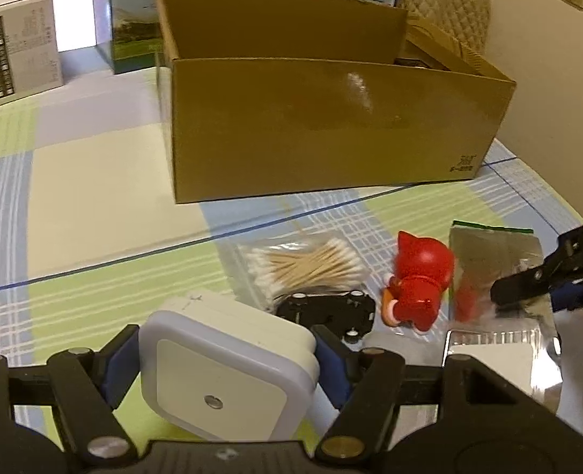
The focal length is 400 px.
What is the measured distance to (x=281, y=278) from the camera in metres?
0.260

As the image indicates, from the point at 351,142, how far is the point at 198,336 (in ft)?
0.814

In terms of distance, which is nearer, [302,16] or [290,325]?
[290,325]

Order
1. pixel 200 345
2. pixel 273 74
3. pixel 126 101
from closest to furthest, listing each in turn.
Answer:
pixel 200 345 → pixel 273 74 → pixel 126 101

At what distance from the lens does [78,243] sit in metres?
0.270

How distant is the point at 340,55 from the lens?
1.581ft

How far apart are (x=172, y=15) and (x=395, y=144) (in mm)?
271

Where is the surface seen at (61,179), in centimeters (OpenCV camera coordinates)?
(-20.3, -5.3, 31.2)

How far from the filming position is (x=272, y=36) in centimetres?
43.5

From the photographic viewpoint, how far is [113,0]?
15.18 inches

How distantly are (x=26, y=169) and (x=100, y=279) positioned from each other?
0.530ft

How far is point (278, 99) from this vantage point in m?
0.271

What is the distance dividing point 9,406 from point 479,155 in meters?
0.443

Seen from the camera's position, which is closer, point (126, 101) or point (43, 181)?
point (43, 181)

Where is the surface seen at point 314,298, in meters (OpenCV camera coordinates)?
(0.014, 0.038, 0.246)

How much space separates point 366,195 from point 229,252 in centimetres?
14.7

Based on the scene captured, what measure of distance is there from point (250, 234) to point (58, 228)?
0.153 m

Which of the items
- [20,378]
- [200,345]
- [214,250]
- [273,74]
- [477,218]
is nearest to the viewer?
[20,378]

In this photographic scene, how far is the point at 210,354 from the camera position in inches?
4.50

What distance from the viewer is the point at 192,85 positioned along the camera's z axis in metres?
0.241

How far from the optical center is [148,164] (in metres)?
0.344

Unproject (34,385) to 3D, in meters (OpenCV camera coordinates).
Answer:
(-0.061, 0.036, 0.077)

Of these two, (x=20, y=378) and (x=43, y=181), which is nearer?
(x=20, y=378)
